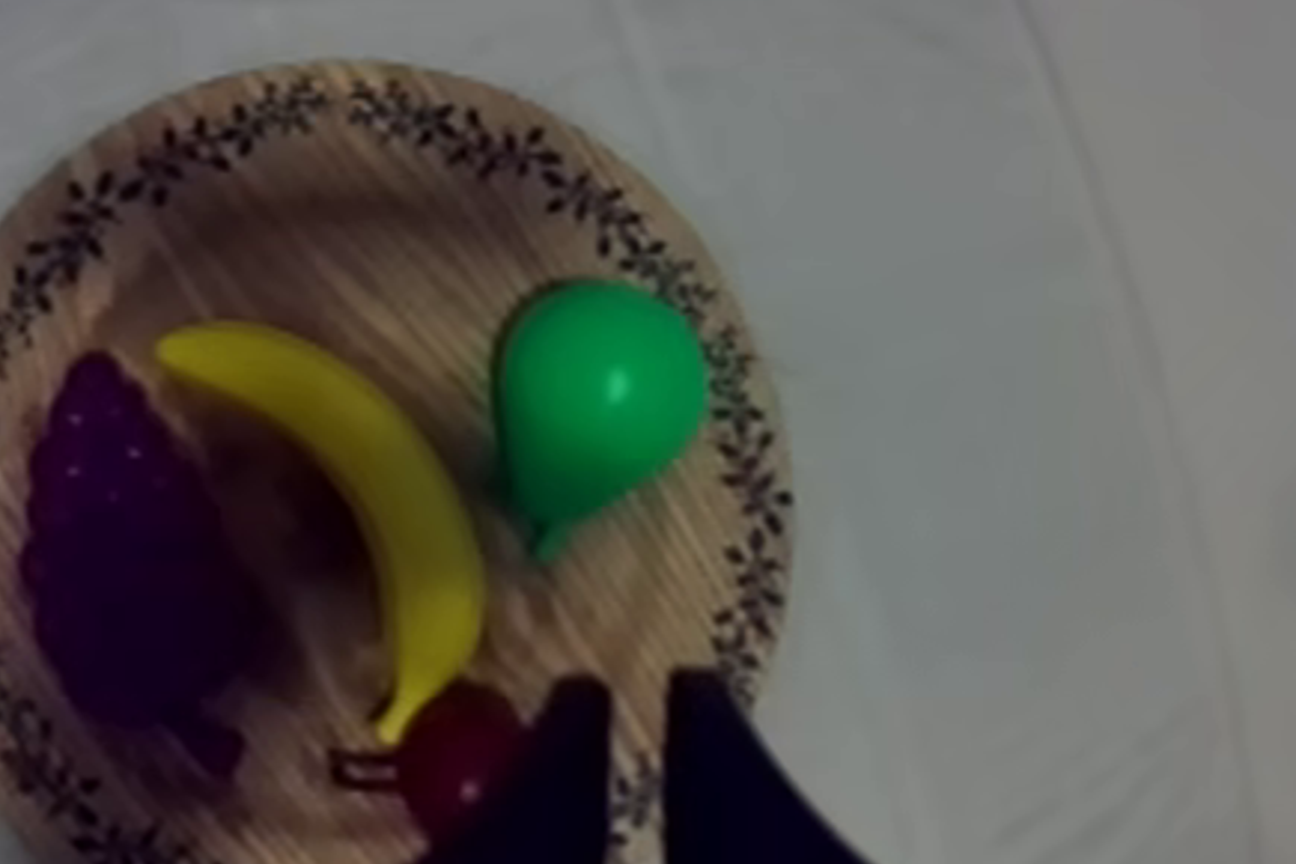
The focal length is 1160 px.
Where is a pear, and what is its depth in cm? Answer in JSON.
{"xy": [600, 394], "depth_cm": 34.2}
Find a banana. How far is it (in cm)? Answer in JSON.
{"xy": [379, 504], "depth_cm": 33.9}
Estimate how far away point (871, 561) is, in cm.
44.1
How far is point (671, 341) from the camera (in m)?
0.348
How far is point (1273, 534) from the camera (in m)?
0.489
